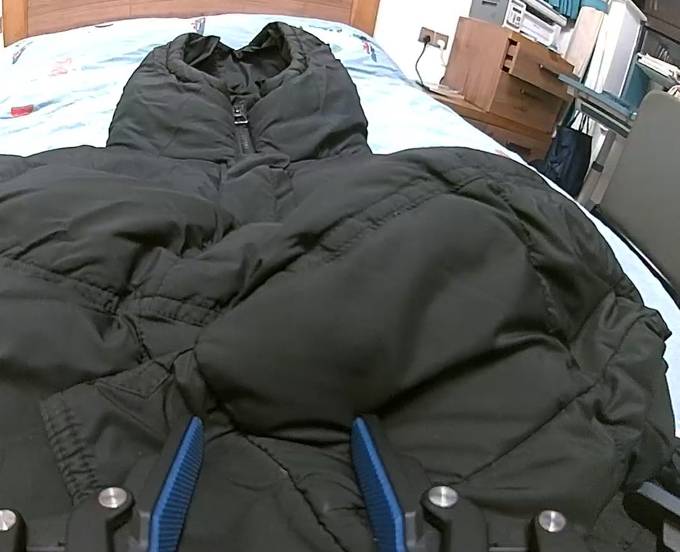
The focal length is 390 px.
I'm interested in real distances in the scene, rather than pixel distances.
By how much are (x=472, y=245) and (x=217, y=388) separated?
102mm

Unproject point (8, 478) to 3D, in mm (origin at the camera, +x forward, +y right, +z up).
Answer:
(64, -88, -53)

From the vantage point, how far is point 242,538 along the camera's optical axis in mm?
75

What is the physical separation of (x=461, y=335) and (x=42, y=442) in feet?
0.443

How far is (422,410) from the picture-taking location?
0.387 feet

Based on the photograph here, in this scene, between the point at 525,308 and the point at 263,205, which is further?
the point at 263,205

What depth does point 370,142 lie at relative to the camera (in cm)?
49.1

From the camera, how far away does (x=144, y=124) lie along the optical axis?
0.960 ft

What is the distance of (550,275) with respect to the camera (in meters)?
0.157

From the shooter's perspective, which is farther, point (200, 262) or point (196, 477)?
point (200, 262)

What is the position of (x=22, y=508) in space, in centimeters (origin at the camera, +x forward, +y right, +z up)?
(6.2, -8.3, -6.1)

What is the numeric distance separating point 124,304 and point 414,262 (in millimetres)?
107

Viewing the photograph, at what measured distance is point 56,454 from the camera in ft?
0.257

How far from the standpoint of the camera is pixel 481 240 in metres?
0.140

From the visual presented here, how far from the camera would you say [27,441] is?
0.248 feet

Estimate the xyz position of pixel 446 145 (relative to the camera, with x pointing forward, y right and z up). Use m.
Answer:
(0.591, 0.178, 0.214)

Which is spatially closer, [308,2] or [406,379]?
[406,379]

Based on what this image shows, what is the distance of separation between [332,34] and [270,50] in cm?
81.5

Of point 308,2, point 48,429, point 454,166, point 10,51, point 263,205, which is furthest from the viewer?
point 308,2

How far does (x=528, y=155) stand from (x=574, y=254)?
185.0 cm

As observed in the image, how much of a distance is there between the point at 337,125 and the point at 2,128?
1.606 feet

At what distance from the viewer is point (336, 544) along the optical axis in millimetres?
78

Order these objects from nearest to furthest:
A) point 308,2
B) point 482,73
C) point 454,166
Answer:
point 454,166 < point 308,2 < point 482,73
